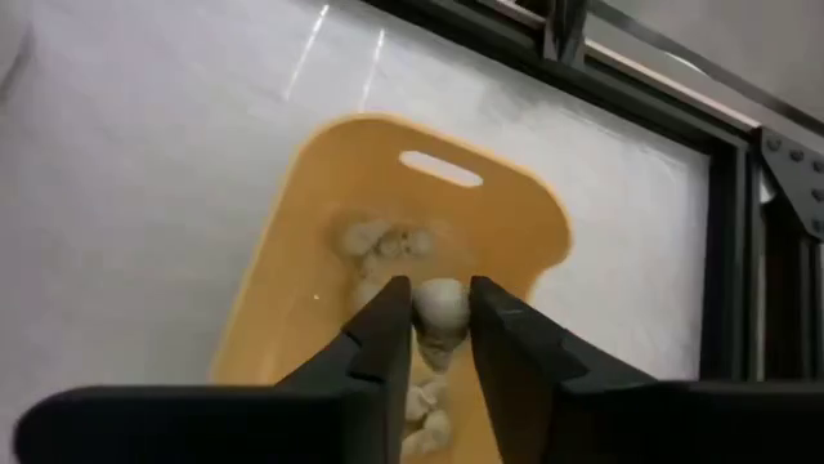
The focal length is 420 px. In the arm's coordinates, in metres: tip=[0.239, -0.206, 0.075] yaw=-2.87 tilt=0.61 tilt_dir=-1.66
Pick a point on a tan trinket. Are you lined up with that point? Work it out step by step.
Tan trinket: pixel (438, 313)
Where the gripper would land, going straight down: (449, 301)
Offset right in the image ~ -0.006 m
Offset up in the image ~ -0.003 m
Image right, in the arm's axes = (cos(yaw), sin(yaw)) = (cos(-2.87), sin(-2.87)) = (-0.963, -0.268)
Image up, in the arm's axes = (-sin(yaw), cos(yaw)) = (0.268, -0.963)
Move = offset right * image right + offset up * image up = -0.006 * (-0.963, -0.268) + (-0.003) * (0.268, -0.963) = (0.005, 0.004) m
Target = tip + move = (0.239, -0.206) + (0.005, 0.004) = (0.244, -0.202) m
Length of the move = sqrt(0.005**2 + 0.004**2) = 0.006 m
Lined up (within 0.02 m)? 0.006 < 0.02, so yes
